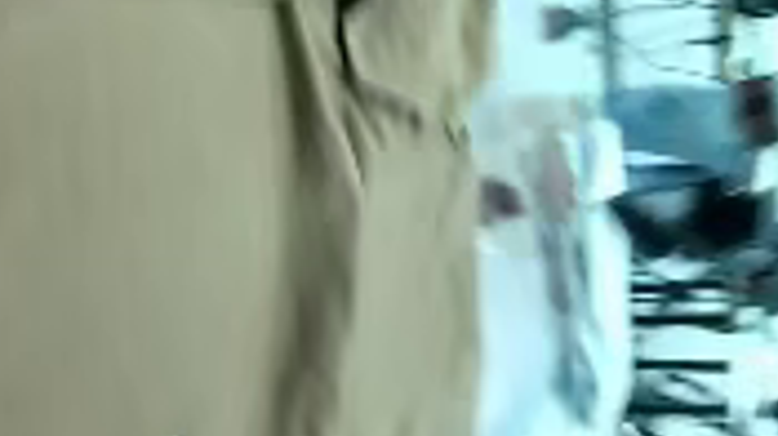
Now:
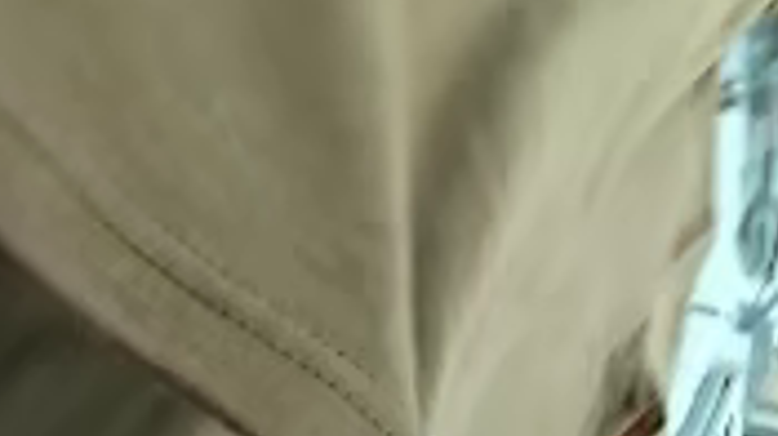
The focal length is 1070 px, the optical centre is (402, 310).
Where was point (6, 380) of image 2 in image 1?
out of view
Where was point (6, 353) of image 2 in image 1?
out of view
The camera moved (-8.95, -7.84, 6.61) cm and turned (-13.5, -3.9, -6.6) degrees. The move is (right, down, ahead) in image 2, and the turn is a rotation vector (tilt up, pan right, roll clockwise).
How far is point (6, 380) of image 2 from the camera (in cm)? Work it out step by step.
Match in image 1: out of view, so can't triangulate
Depth ≈ 18.8 cm
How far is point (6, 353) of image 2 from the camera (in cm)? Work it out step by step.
Match in image 1: out of view, so can't triangulate
Depth ≈ 18.7 cm
